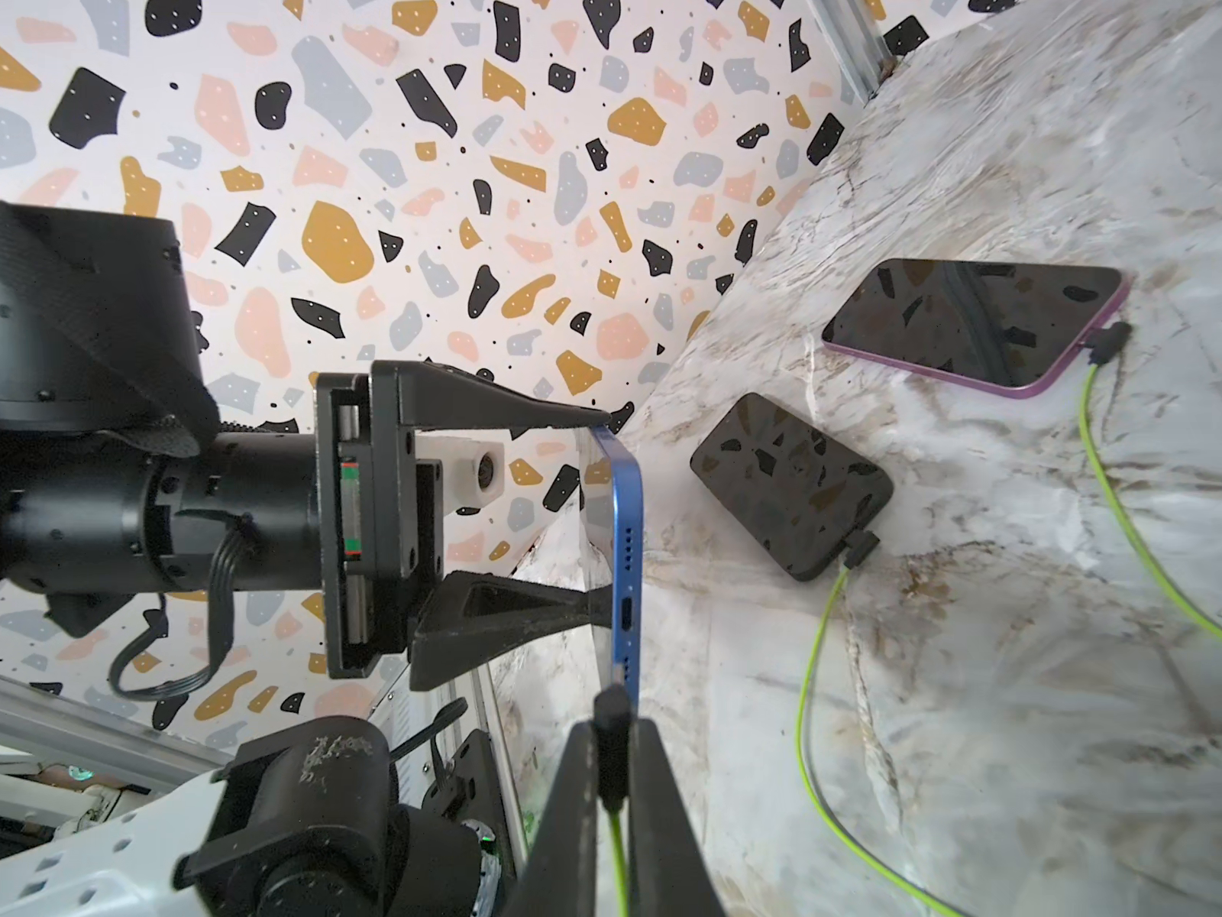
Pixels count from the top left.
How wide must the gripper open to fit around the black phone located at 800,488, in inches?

Somewhere near 2.8 inches.

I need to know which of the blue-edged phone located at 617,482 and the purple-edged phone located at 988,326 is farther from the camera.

The more distant is the purple-edged phone.

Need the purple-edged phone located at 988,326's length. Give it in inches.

Maybe 5.6 inches.

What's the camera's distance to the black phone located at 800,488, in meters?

Roughly 0.300 meters.

